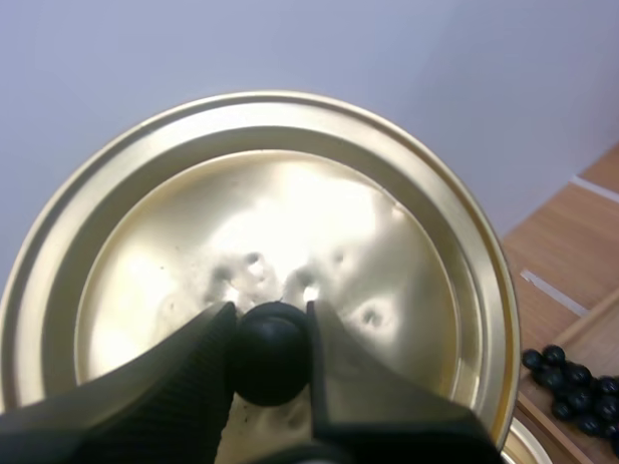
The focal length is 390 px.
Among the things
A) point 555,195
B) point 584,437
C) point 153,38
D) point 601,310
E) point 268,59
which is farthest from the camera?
point 555,195

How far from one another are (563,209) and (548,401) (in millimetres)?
268

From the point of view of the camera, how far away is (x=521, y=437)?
12.88 inches

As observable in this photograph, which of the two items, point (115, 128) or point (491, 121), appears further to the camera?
point (491, 121)

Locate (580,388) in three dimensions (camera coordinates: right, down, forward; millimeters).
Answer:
(251, 145, 354)

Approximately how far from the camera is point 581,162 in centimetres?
54.1

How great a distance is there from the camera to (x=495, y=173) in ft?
1.529

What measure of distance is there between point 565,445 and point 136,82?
46.4 centimetres

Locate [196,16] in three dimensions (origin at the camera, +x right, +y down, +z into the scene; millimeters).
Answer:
(-71, -136, 244)

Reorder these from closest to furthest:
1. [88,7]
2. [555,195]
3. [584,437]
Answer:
1. [88,7]
2. [584,437]
3. [555,195]

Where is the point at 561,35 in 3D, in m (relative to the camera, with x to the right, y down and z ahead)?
(0.265, -0.207, 0.399)

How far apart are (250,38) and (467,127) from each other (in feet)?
0.819

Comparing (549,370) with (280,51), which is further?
(549,370)

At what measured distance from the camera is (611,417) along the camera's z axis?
331 millimetres

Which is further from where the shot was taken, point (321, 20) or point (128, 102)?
point (321, 20)

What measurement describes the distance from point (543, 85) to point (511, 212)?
0.171m

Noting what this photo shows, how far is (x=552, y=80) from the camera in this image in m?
0.429

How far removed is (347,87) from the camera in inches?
12.49

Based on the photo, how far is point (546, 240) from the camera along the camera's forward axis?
513 millimetres

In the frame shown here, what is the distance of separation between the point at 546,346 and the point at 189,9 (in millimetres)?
476

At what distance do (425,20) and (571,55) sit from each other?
0.221 m

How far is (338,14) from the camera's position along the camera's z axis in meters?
0.284

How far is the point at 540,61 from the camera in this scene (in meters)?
0.405
